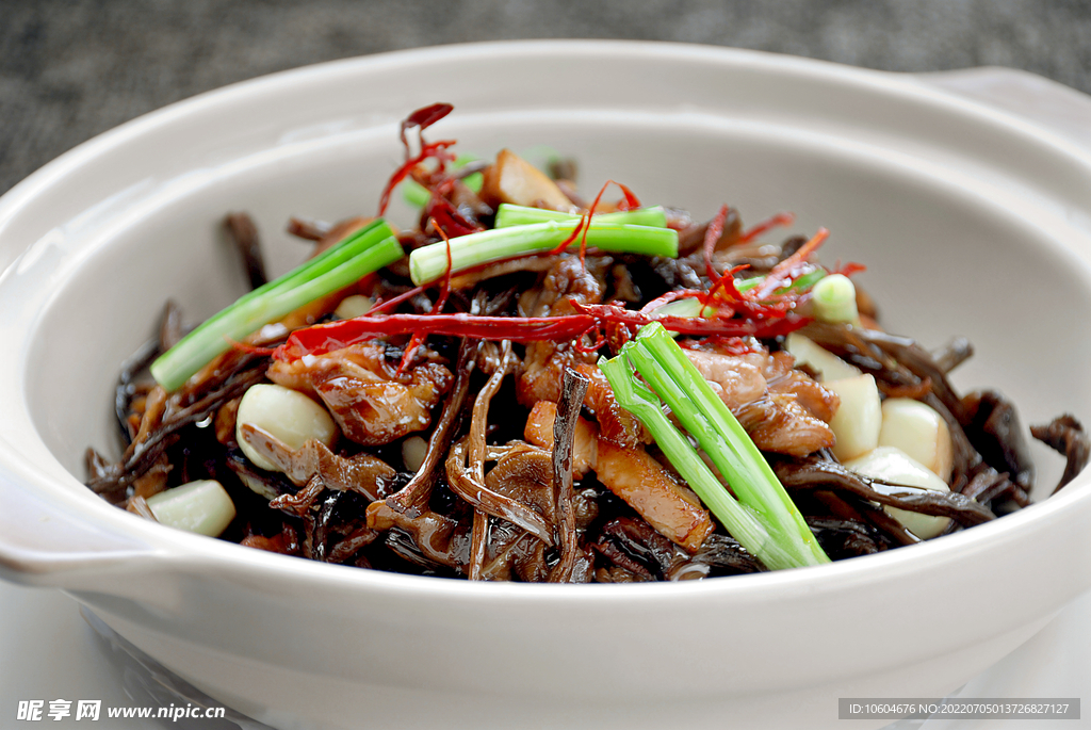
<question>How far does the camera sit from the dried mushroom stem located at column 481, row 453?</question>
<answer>Roughly 0.191 m from the viewpoint.</answer>
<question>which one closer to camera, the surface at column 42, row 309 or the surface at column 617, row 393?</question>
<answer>The surface at column 617, row 393, I think.</answer>
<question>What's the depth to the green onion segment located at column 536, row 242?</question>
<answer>The camera is 0.219 m from the green onion segment located at column 536, row 242.</answer>
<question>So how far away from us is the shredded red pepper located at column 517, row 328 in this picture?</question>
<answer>Looks like 0.207 m.</answer>
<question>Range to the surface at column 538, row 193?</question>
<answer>Depth: 0.243 m.</answer>
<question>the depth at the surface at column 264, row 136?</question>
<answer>I'd estimate 0.281 m.</answer>
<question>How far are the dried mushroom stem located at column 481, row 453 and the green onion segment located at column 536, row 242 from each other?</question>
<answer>Roughly 0.049 m.</answer>
